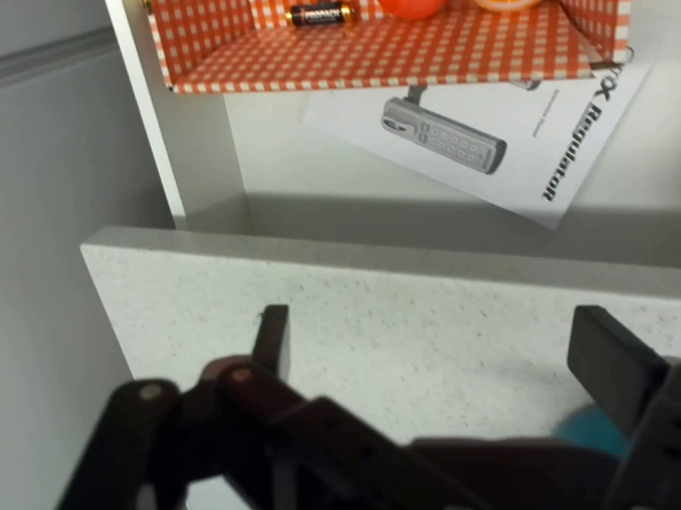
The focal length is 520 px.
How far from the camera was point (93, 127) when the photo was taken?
0.46 metres

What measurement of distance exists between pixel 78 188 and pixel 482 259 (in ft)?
1.17

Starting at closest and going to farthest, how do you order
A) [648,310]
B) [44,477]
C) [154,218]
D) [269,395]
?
[269,395]
[648,310]
[44,477]
[154,218]

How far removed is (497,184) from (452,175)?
3.4 centimetres

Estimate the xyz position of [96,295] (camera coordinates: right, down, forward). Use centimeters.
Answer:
(-22.9, 3.8, 48.3)

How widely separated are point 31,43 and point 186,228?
18.7 cm

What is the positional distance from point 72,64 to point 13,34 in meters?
0.05

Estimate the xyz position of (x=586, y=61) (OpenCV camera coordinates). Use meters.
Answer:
(0.124, -0.098, 0.266)

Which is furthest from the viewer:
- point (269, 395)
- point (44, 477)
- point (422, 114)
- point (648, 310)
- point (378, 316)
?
point (44, 477)

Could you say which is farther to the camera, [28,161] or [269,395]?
[28,161]

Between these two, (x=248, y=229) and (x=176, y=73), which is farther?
(x=248, y=229)

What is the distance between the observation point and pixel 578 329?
0.16m

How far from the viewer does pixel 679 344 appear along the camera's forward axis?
0.26 m

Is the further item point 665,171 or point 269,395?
point 665,171

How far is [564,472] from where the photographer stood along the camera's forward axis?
90mm

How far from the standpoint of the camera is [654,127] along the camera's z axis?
1.186 feet

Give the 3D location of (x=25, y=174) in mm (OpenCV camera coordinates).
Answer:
(-250, -64, 408)

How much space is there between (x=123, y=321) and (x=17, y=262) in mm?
100

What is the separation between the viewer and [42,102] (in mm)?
415

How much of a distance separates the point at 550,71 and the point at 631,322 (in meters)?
0.13

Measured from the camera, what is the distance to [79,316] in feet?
1.54

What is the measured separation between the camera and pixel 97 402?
492 millimetres

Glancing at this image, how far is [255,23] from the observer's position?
0.40m
